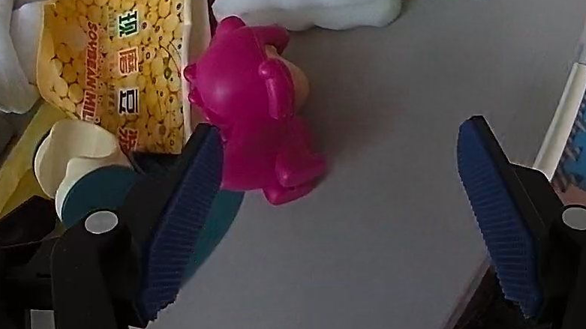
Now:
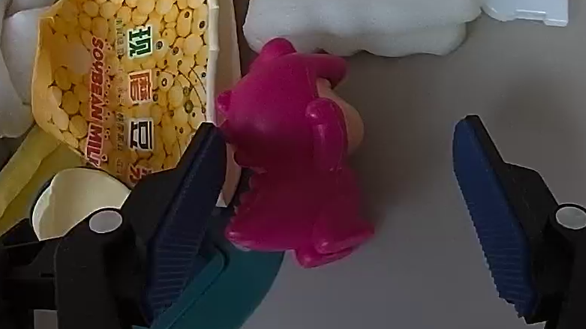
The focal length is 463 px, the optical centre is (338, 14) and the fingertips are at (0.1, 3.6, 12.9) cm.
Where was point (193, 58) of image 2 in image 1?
[171, 33]
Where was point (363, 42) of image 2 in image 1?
[309, 16]
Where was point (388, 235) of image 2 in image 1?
[339, 179]
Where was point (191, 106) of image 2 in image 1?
[170, 72]
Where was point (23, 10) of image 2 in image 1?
[29, 2]
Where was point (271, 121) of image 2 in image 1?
[229, 80]
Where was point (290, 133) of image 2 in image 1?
[246, 89]
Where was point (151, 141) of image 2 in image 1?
[136, 105]
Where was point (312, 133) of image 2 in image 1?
[265, 88]
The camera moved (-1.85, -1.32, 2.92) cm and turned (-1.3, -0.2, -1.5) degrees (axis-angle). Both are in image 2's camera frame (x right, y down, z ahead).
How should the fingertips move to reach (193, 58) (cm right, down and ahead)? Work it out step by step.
Match in image 1: (171, 33)
Lens distortion: small
Without the rotation = (171, 33) rotated by (1.3, 0.2, 1.5) degrees = (173, 18)
Shift in y = 18 - 58 = -40 px
Pixels from centre = 18 - 14 = 4 px
Depth = (focal length * move down - pixels from centre * move ahead) / shift = (463 * (-1.32) - 4 * 2.92) / (-40) = (-611.16 - 11.68) / (-40) = -622.84 / (-40) = 15.6 cm
Right of the camera ≈ -5.1 cm
Down from the camera ≈ 1.5 cm
From the fingertips = (right, down, depth) - fingertips = (-5.1, 1.5, 15.6) - (0.1, 3.6, 12.9) = (-5.2, -2.1, 2.7) cm
Would the fingertips close on that exact spot? no
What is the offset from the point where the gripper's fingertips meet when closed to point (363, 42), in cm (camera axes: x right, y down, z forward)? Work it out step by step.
Match in image 1: (309, 16)
Lens distortion: small
Without the rotation = (309, 16) rotated by (1.3, 0.2, 1.5) degrees = (311, 5)
Shift in x = 311 - 363 = -52 px
Pixels from centre = 311 - 338 = -27 px
Depth = (focal length * move right - pixels from centre * move ahead) / shift = (463 * (-1.85) - (-27) * 2.92) / (-52) = (-856.55 - (-78.84)) / (-52) = -777.71 / (-52) = 15.0 cm
Right of the camera = (x - centre x) * depth / focal length = (363 - 338) * 15.0 / 463 = 0.8 cm
Down from the camera = (y - centre y) * depth / focal length = (42 - 14) * 15.0 / 463 = 0.9 cm
From the fingertips = (right, down, depth) - fingertips = (0.8, 0.9, 15.0) - (0.1, 3.6, 12.9) = (0.7, -2.7, 2.1) cm
Would the fingertips close on that exact spot? no
